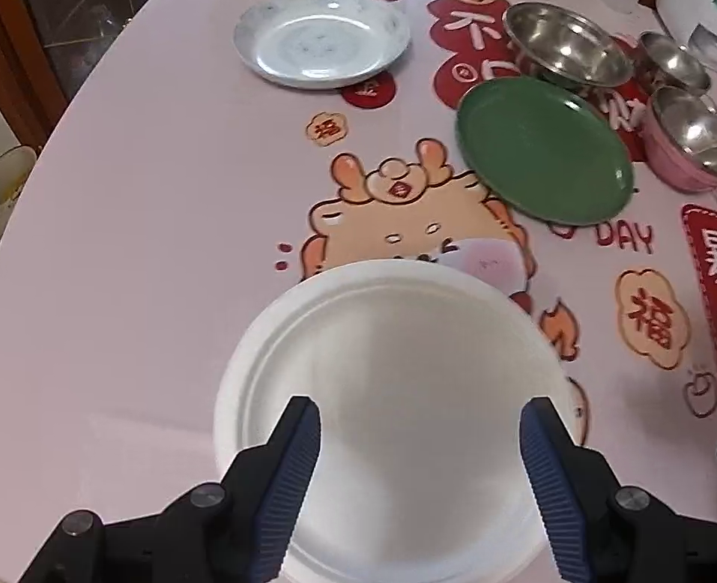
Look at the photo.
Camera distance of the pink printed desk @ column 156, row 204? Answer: 13.3 inches.
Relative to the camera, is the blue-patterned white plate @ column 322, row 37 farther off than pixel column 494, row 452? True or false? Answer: True.
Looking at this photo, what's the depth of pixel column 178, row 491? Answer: 10.1 inches.
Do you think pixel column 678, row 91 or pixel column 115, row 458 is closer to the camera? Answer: Pixel column 115, row 458.
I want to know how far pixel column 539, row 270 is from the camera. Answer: 13.2 inches.
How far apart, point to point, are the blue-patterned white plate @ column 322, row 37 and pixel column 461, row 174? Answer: 8.6 inches.
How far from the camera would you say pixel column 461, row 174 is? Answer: 14.5 inches.
